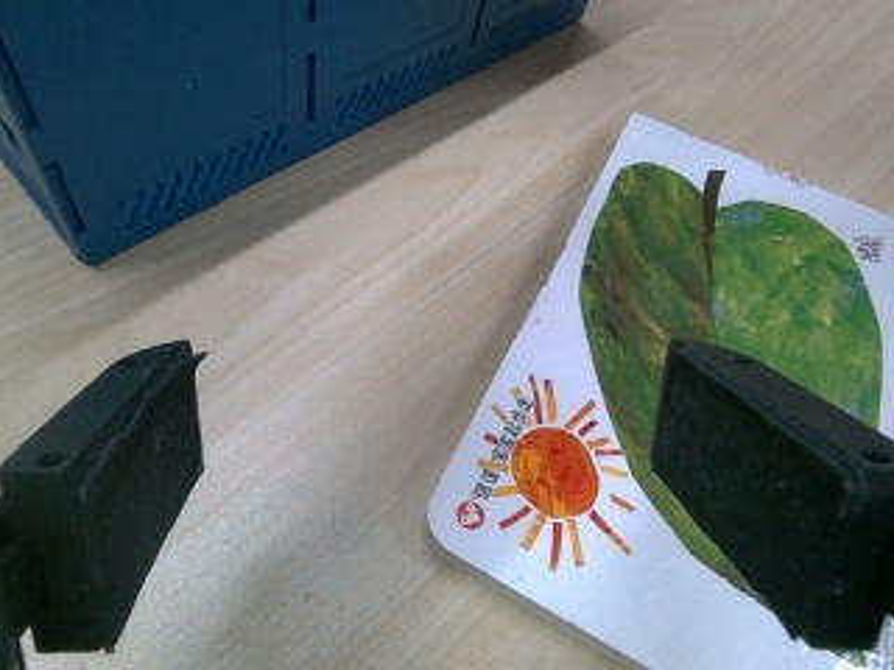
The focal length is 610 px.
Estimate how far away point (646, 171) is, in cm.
21.0
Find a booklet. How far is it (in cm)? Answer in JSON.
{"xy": [805, 283], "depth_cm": 18.9}
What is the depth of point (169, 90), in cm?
15.8
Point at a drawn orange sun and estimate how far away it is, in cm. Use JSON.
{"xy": [548, 453], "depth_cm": 15.5}
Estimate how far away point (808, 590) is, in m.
0.07
